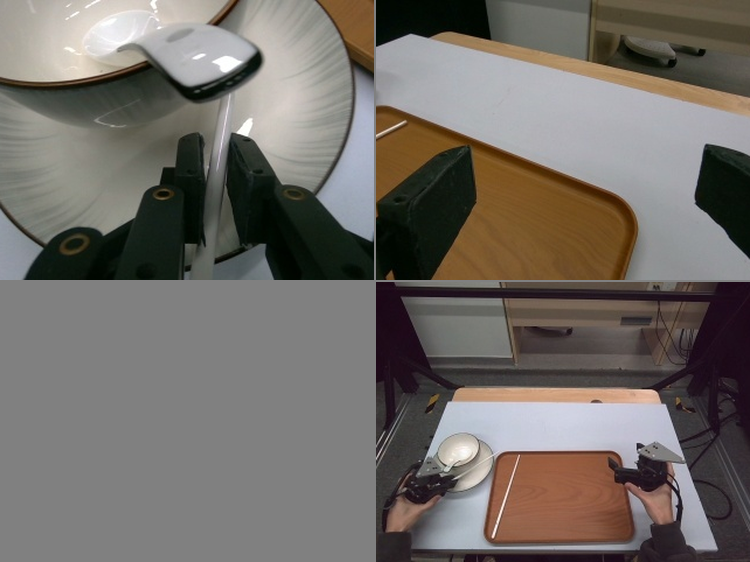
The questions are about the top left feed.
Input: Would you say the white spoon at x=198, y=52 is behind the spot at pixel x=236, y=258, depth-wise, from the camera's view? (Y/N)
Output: N
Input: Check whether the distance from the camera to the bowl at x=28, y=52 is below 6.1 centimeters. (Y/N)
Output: N
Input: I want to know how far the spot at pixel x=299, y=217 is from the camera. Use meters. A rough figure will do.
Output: around 0.06 meters
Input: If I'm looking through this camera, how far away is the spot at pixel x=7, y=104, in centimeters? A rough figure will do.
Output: around 13 centimeters
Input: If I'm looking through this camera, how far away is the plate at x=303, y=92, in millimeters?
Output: around 128 millimeters
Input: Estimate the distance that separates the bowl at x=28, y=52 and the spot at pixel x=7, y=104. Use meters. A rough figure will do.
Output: around 0.04 meters
